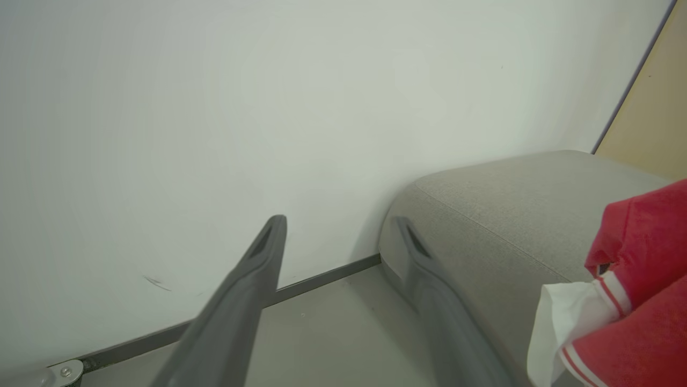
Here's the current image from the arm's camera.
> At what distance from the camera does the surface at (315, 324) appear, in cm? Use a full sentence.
The surface at (315, 324) has a depth from the camera of 63.1 centimeters.
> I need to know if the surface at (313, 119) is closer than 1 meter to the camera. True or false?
True
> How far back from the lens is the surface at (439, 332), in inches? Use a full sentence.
Seen from the camera, the surface at (439, 332) lies at a depth of 2.6 inches.
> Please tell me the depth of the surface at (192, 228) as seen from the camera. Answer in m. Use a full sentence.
Relative to the camera, the surface at (192, 228) sits at a depth of 0.466 meters.
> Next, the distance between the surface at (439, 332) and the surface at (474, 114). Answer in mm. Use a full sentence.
The vector from the surface at (439, 332) to the surface at (474, 114) has a length of 767 millimeters.
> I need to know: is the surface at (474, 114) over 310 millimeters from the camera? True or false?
True
